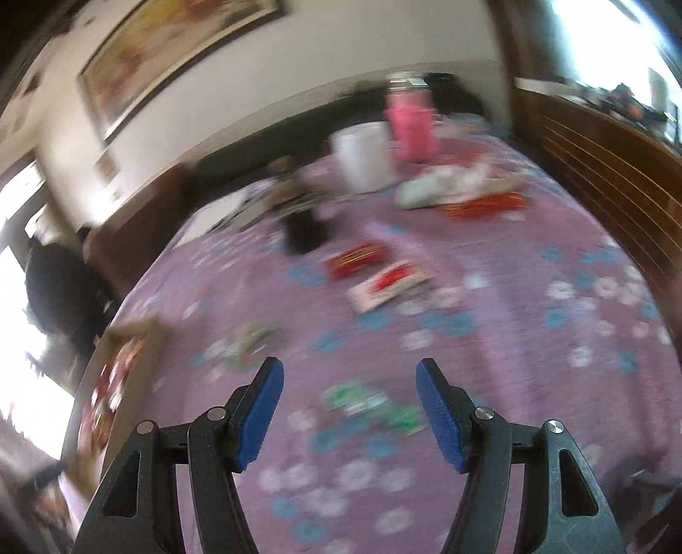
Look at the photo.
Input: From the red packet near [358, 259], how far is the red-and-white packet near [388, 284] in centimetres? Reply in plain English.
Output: The real-world distance between the red packet near [358, 259] and the red-and-white packet near [388, 284] is approximately 4.8 cm.
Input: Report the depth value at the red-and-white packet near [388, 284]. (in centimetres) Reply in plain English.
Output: Seen from the camera, the red-and-white packet near [388, 284] lies at a depth of 24.7 cm.
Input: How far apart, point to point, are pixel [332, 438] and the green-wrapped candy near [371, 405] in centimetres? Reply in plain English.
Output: Measured point to point, pixel [332, 438] and the green-wrapped candy near [371, 405] are 3.8 cm apart.
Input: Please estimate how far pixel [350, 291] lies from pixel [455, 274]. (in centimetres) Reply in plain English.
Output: Measured point to point, pixel [350, 291] and pixel [455, 274] are 10.6 cm apart.
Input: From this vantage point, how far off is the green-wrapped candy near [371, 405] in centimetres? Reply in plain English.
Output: The distance from the camera to the green-wrapped candy near [371, 405] is 18.0 cm.
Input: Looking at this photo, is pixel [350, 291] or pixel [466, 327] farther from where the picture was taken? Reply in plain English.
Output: Seen from the camera, of pixel [350, 291] and pixel [466, 327] the further one is pixel [350, 291].
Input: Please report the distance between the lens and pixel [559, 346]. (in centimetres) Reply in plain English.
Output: The range from the camera to pixel [559, 346] is 15.4 cm.
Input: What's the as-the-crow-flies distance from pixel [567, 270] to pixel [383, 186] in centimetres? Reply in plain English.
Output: The distance of pixel [567, 270] from pixel [383, 186] is about 30.4 cm.
